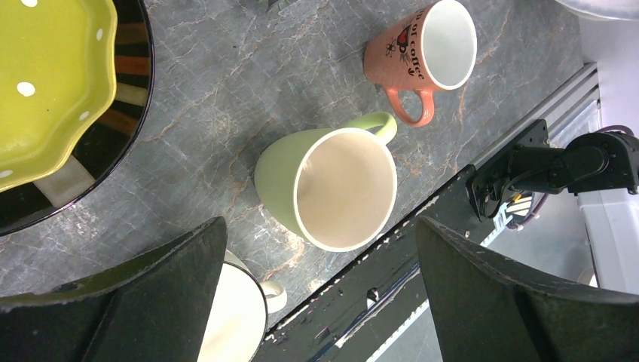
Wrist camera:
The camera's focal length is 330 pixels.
Query: Compared with the lime-green bowl near <56, 32>, is the light-green mug farther from the camera or closer to it?
Result: farther
Query: Which way sideways should the plate near <32, 201> move so that it sits halfway across the photo horizontally?
Result: right
Query: quick one: does the light-green mug move right or left to get to the plate near <32, 201>?
Result: left
